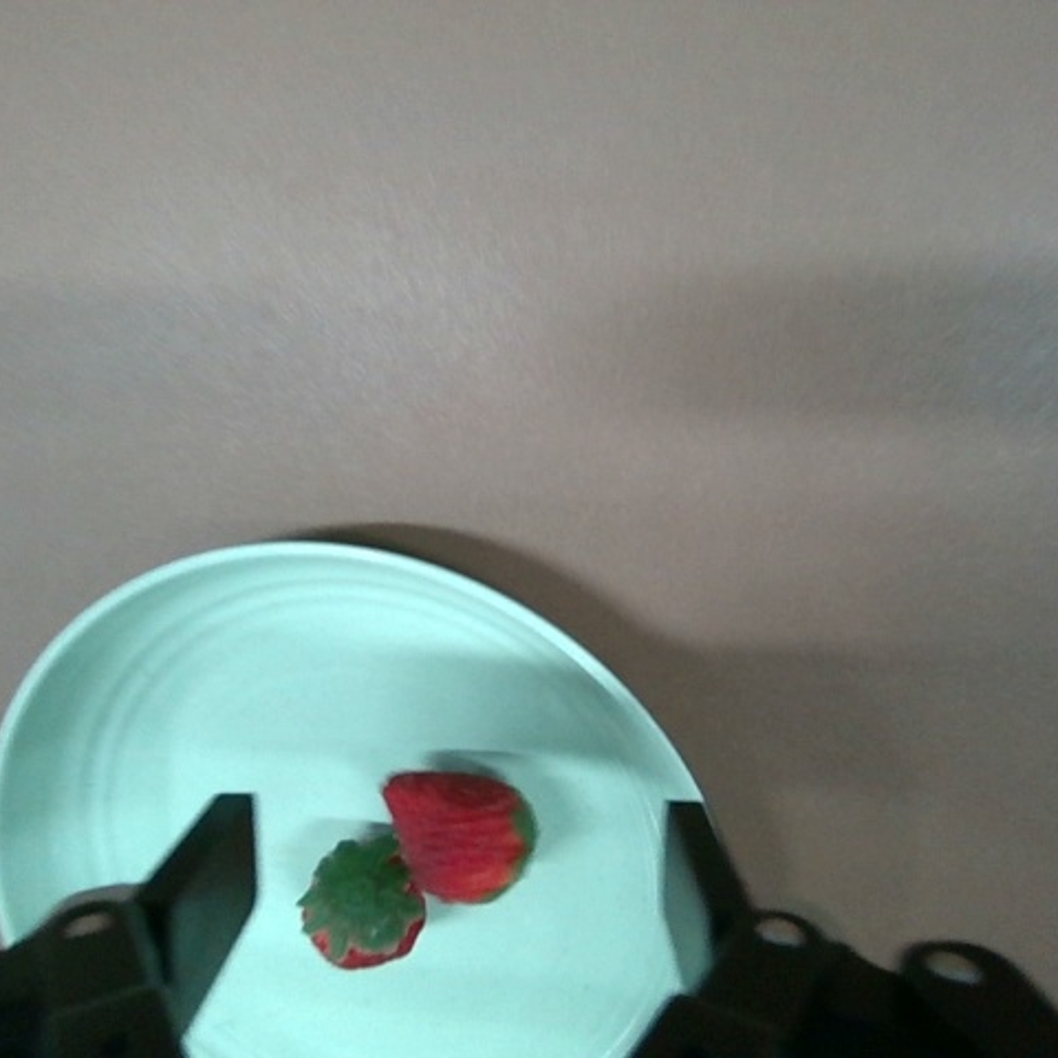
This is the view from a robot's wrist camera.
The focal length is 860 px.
Query: Reply with right or left: which side of the pale mint-green plate @ (x=294, y=673) is the small red strawberry @ (x=466, y=827) on in the image?
Result: right
Query: Is a finger opening of 3 inches too small for the small red strawberry @ (x=466, y=827)?
Result: No
